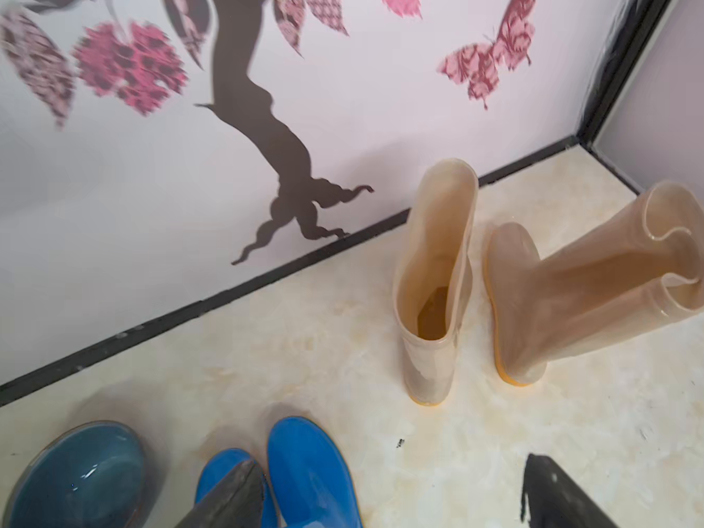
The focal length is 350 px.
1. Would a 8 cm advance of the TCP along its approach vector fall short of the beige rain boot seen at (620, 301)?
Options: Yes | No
Yes
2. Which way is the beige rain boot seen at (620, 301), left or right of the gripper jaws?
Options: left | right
right
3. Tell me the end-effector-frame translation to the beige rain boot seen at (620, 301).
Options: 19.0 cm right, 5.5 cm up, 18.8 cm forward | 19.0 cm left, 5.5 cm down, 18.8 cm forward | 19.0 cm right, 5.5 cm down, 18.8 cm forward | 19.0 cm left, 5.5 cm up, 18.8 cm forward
19.0 cm right, 5.5 cm down, 18.8 cm forward
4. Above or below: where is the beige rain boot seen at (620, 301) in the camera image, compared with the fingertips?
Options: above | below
above
